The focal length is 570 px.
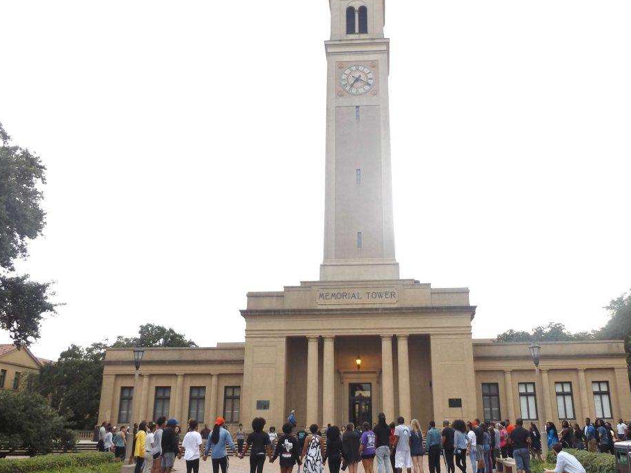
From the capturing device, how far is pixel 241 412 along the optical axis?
109ft

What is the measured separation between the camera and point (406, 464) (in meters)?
15.8

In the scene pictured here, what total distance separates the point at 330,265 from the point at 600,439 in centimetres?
1926

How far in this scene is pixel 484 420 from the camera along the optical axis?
3358 centimetres

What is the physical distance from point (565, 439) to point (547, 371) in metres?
17.6

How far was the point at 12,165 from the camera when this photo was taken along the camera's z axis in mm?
24057

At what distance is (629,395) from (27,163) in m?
35.4

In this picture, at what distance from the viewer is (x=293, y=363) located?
116 ft

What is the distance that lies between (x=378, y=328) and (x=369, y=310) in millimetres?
1183

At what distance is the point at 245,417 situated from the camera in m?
32.7

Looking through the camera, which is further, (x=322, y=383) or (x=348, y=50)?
(x=348, y=50)

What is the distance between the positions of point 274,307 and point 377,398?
8585 mm

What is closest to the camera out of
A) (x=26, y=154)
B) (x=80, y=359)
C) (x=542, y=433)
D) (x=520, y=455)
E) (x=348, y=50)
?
(x=520, y=455)

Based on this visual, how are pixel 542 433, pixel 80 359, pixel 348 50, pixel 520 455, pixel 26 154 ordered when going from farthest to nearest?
pixel 80 359 → pixel 348 50 → pixel 26 154 → pixel 542 433 → pixel 520 455

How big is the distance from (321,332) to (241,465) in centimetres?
1141

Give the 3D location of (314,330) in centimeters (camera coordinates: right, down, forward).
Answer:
(-5, 554, 3380)

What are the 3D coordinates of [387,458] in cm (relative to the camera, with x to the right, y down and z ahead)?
(196, 595, 1525)

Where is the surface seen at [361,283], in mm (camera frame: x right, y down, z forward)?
(2825, 2857, 34549)

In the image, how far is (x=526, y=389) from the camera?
35044mm

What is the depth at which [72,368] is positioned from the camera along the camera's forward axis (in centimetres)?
5838

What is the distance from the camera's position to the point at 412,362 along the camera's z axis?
34.9 meters

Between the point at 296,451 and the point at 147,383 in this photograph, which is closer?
the point at 296,451

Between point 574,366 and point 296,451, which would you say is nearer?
point 296,451
